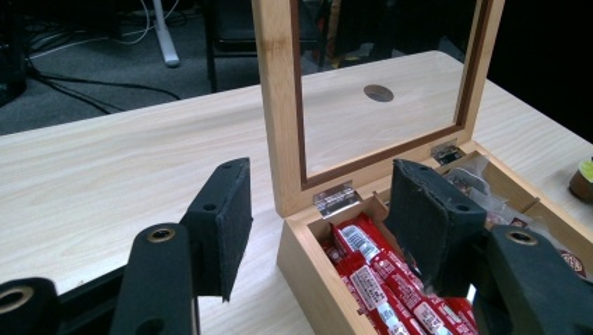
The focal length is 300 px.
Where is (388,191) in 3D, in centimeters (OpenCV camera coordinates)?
(7.8, 2.1, 26.0)

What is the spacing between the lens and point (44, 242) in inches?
10.32

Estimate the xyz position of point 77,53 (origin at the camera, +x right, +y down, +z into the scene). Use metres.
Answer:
(-1.114, -0.581, 1.531)

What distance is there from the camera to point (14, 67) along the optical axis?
1227 millimetres

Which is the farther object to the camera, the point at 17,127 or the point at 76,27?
the point at 76,27

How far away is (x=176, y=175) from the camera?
33.0 cm

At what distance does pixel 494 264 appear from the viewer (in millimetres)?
63

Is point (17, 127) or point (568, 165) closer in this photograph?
point (568, 165)

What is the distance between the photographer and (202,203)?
0.078 metres

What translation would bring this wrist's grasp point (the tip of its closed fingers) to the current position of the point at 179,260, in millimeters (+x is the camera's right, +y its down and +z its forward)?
(-33, 11, -53)

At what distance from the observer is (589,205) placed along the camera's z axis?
1.241ft

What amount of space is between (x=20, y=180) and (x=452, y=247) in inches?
15.20

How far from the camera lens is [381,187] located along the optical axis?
0.257m

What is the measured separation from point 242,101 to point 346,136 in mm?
241

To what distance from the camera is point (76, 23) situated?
148.5 centimetres

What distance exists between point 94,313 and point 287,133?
15.1 centimetres

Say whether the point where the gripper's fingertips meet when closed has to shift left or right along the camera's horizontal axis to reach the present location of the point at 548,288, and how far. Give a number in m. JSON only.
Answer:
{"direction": "right", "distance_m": 0.034}

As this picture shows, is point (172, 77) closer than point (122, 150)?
No

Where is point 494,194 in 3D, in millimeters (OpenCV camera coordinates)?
(199, 27, 303)

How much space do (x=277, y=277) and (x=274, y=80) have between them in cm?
17.4

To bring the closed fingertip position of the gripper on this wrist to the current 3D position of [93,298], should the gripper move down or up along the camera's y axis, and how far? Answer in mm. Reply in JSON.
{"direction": "down", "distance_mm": 19}

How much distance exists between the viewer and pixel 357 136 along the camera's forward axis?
0.795 feet

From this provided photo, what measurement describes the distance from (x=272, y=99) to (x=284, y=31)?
0.039 m

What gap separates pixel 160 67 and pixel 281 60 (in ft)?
5.232

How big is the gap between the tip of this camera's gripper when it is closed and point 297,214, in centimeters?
11.8

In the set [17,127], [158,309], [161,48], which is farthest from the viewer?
[161,48]

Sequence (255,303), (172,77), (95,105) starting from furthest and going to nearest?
(172,77) → (95,105) → (255,303)
